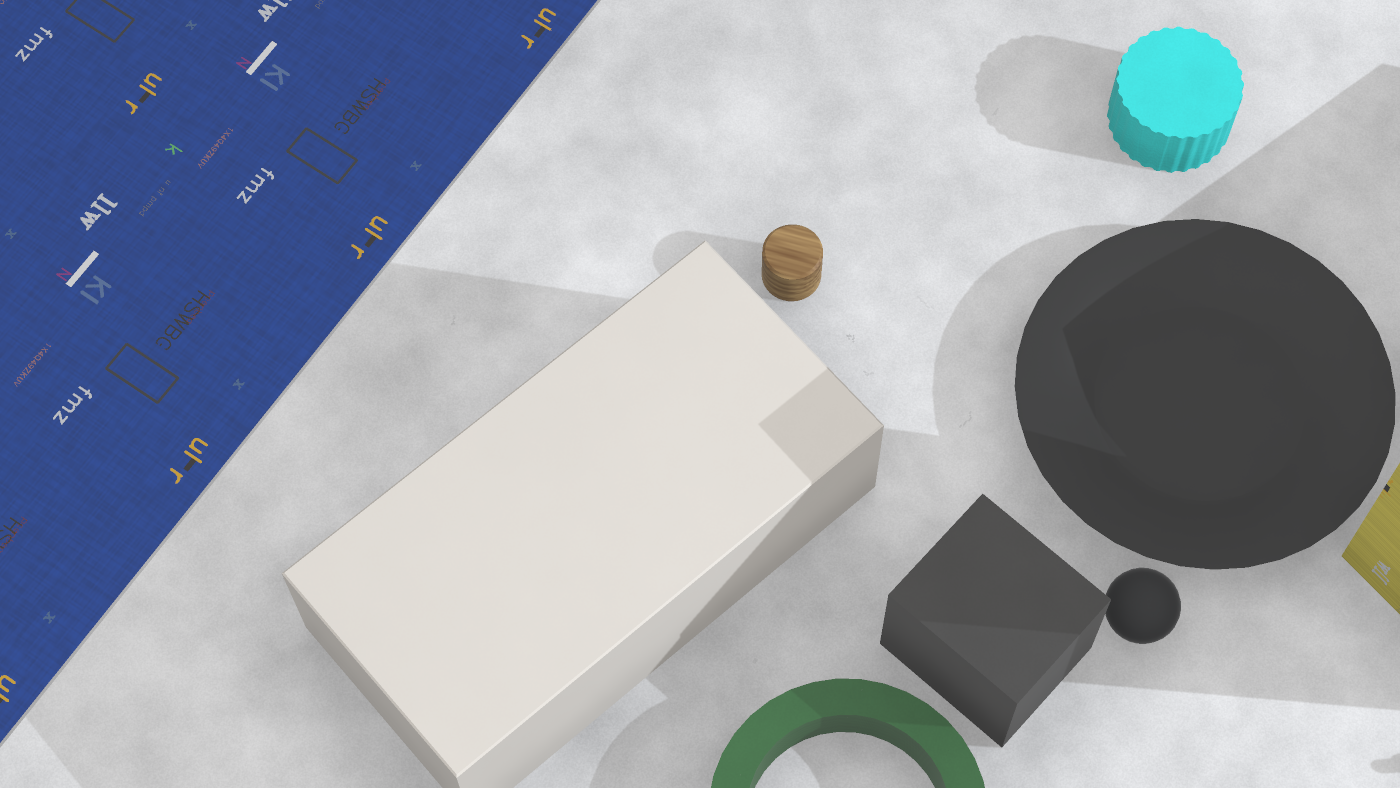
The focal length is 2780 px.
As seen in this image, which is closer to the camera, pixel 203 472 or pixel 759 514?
pixel 759 514

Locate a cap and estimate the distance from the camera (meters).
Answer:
[1175,99], 1.140 meters

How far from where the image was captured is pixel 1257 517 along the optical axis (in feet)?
3.58

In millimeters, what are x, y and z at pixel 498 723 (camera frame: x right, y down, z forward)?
(-73, 119, 1002)

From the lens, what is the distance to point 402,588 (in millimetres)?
1022

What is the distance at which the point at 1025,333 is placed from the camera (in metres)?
1.11

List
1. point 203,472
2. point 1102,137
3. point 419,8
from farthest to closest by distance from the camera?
point 419,8 > point 203,472 > point 1102,137

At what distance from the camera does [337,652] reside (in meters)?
1.05

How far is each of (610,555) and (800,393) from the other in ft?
0.32

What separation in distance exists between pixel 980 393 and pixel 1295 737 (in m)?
0.18

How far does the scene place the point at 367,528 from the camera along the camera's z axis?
1032mm

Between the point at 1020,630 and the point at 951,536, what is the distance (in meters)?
0.04

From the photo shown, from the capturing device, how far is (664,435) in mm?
1045

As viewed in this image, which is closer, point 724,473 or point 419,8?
point 724,473

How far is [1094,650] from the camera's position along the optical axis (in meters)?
1.08

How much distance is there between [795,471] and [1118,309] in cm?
17.3

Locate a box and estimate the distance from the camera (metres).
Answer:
(588,525), 1.031 metres

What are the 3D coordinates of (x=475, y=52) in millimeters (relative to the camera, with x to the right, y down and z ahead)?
(-167, -253, 2059)

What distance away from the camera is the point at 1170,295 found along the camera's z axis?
113.2cm
